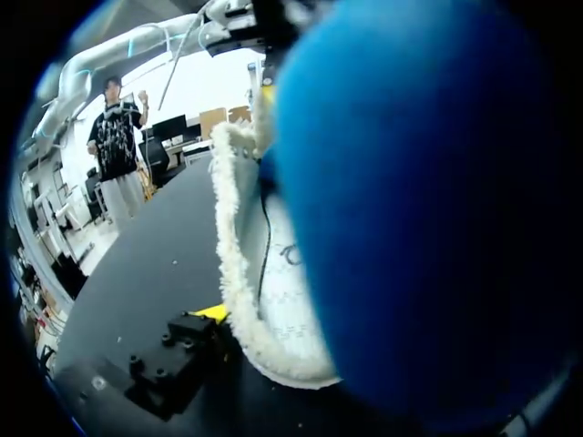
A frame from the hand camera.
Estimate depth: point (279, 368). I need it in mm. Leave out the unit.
50
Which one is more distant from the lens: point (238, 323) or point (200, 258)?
point (200, 258)
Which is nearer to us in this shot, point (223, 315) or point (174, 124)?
point (223, 315)
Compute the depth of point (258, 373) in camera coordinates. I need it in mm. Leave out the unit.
80
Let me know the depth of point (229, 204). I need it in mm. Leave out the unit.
88
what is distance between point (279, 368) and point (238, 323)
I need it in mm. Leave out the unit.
22
